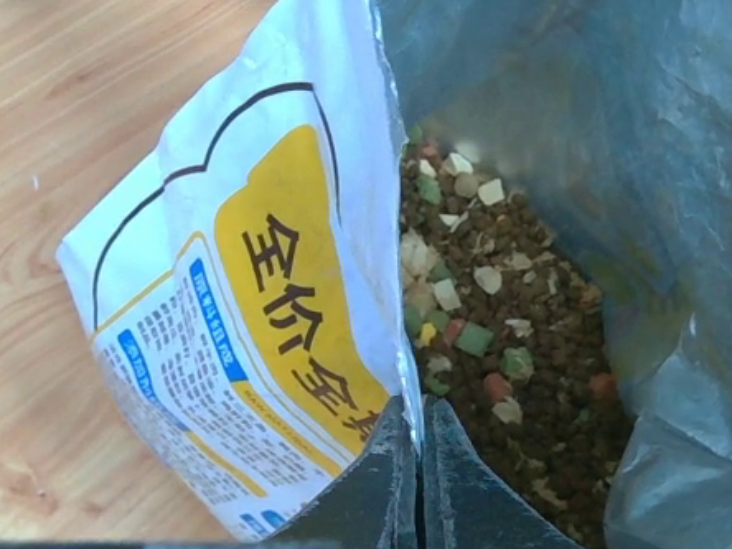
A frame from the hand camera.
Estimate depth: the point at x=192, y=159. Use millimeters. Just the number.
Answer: 184
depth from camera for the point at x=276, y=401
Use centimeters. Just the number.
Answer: 18
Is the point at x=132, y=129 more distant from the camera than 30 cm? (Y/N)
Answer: Y
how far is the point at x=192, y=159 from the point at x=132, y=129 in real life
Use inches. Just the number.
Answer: 10
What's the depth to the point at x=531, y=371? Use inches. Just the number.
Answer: 12
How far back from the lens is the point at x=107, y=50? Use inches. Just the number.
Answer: 16
